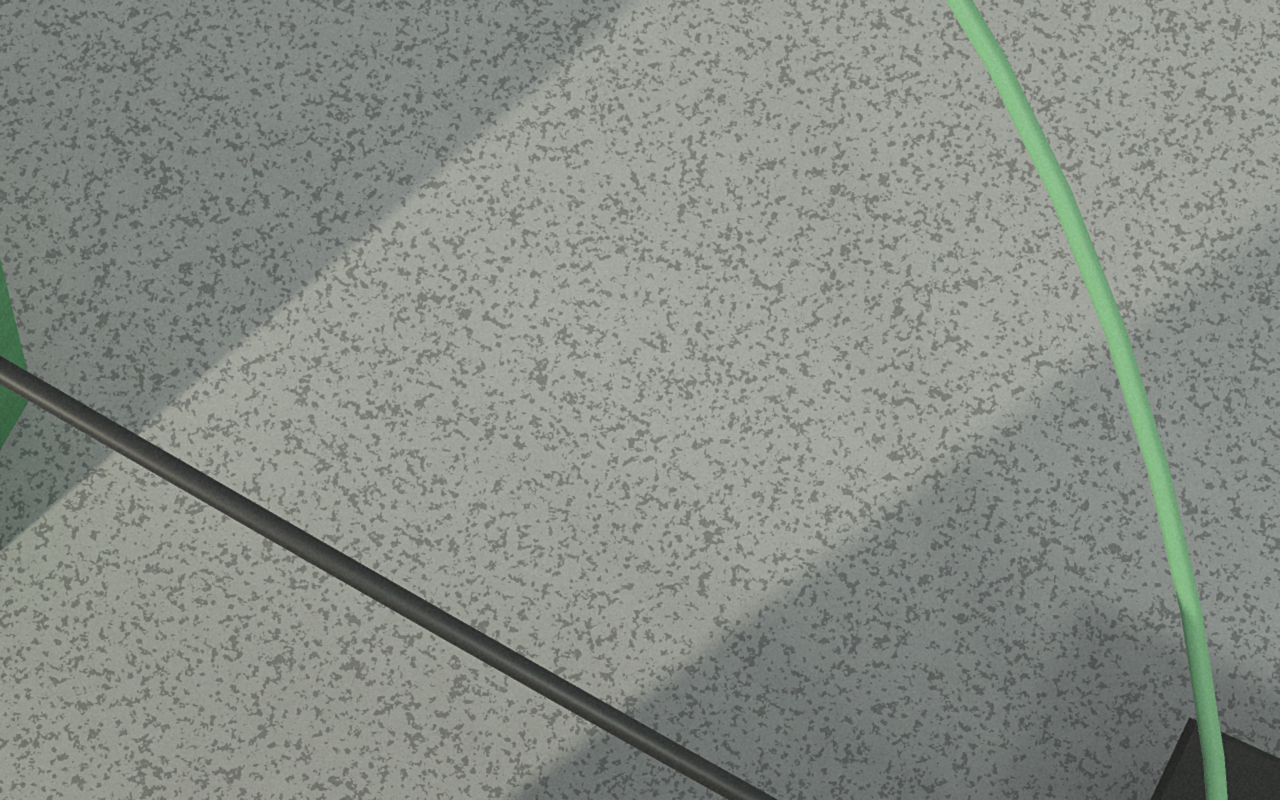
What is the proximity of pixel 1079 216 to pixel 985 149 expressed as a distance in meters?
0.215

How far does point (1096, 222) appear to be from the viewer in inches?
42.52

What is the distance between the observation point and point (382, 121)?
1.087 m

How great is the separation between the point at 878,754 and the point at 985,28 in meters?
0.227

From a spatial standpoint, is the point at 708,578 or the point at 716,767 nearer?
the point at 716,767

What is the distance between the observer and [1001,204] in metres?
1.081

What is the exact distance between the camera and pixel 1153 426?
89.7 cm

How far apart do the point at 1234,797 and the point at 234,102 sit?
0.902ft

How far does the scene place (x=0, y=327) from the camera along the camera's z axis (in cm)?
101.5

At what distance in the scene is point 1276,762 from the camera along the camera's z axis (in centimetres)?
98.8

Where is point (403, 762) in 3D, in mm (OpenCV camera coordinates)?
(-49, 76, 1027)

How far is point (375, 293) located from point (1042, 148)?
0.802 ft

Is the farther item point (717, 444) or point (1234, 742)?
point (717, 444)

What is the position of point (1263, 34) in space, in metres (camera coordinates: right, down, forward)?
(0.139, -0.082, 1.099)

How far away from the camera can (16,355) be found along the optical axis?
1034 mm

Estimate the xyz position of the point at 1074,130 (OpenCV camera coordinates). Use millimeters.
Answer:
(96, -60, 1089)

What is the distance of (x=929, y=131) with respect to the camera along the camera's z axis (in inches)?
42.85

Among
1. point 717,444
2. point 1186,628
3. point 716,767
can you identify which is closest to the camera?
point 716,767

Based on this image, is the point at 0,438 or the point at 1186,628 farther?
the point at 0,438

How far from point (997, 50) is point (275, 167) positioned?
271 millimetres

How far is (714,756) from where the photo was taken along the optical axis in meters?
1.029

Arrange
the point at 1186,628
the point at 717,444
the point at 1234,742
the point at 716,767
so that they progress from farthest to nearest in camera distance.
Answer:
the point at 717,444
the point at 1234,742
the point at 1186,628
the point at 716,767

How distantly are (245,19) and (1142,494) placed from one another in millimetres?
226
